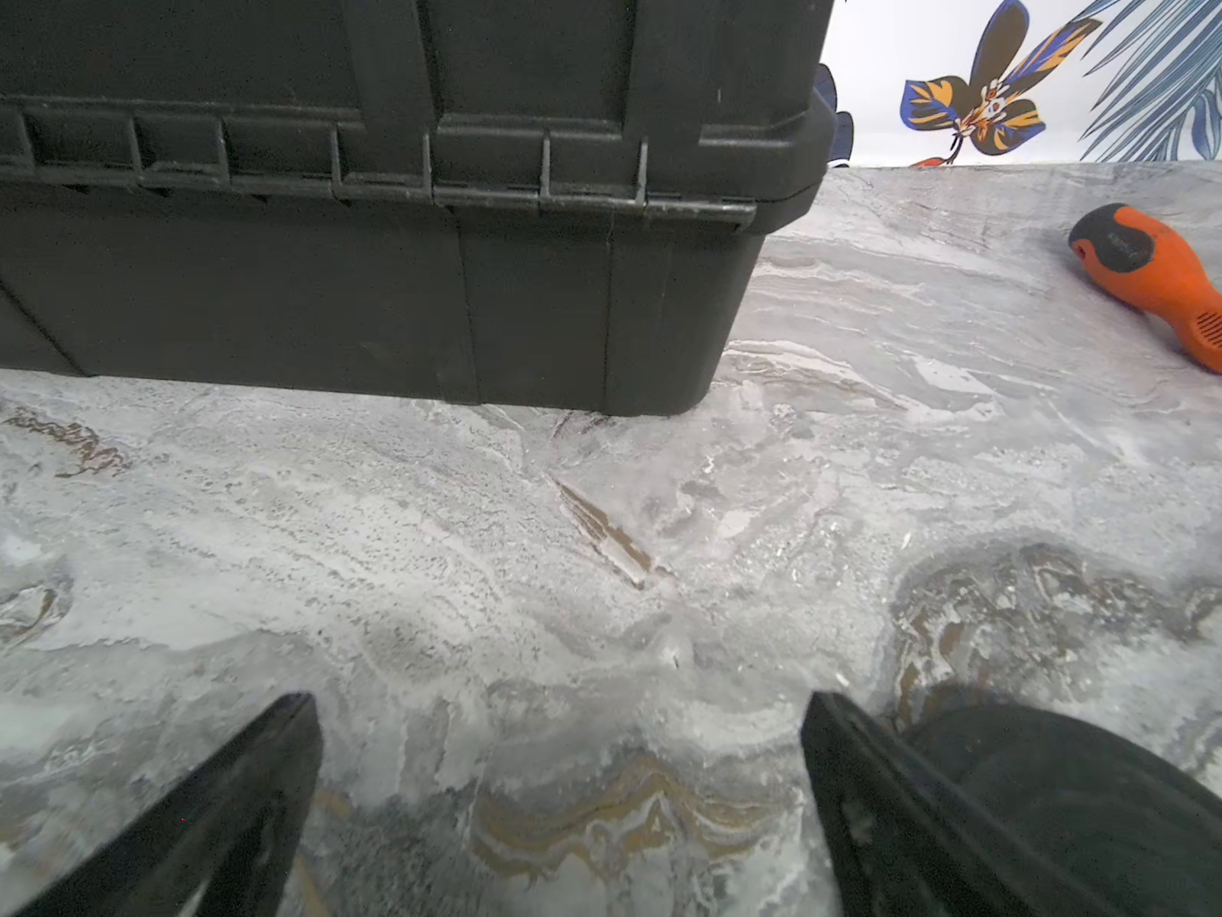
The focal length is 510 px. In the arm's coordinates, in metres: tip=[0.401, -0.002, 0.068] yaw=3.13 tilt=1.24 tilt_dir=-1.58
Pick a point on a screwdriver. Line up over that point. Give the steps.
Screwdriver: at (1138, 259)
Where the gripper would land: (562, 799)
Offset right in the image ~ 0.305 m
Offset up in the image ~ 0.222 m
Image right, in the arm's axes = (cos(yaw), sin(yaw)) = (cos(3.13), sin(3.13)) = (-1.000, 0.012)
Image up, in the arm's axes = (-sin(yaw), cos(yaw)) = (-0.012, -1.000)
Move = offset right * image right + offset up * image up = 0.305 * (-1.000, 0.012) + 0.222 * (-0.012, -1.000) = (-0.308, -0.218) m
Goal = tip + move = (0.401, -0.002) + (-0.308, -0.218) = (0.093, -0.220) m
Distance to move = sqrt((-0.308)**2 + (-0.218)**2) = 0.377 m
Lined up before the move (within 0.02 m)? 0.377 >= 0.02, so no
